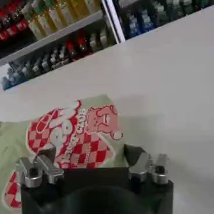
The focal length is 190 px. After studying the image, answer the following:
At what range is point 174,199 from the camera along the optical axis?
0.589 ft

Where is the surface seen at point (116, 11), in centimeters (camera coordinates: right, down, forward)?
(4.4, -49.6, 101.6)

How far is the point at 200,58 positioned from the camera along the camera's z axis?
320 millimetres

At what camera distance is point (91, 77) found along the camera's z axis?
1.345 feet

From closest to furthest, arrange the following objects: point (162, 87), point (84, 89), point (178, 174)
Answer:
point (178, 174) < point (162, 87) < point (84, 89)

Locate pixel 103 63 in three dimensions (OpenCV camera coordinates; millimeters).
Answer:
(-10, -97, 435)

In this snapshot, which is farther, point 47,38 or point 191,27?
point 47,38

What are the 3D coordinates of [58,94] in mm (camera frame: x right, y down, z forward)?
(-104, -26, 407)

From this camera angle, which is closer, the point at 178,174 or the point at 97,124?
the point at 178,174

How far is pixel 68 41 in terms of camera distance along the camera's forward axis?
1273mm

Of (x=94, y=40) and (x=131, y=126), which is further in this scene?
(x=94, y=40)

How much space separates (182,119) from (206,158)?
2.28 inches

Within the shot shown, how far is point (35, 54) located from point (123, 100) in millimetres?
1334

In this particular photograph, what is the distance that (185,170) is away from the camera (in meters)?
0.20

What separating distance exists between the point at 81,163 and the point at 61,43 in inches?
52.71

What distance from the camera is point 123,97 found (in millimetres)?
319

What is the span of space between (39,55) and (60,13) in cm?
44.0

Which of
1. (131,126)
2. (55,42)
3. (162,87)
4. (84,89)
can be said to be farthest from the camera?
(55,42)

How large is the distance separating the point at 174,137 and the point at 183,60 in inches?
6.36

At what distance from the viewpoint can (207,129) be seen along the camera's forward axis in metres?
0.22

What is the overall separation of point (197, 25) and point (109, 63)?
186mm

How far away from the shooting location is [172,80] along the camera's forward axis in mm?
306

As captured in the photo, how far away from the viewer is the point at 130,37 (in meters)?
1.16
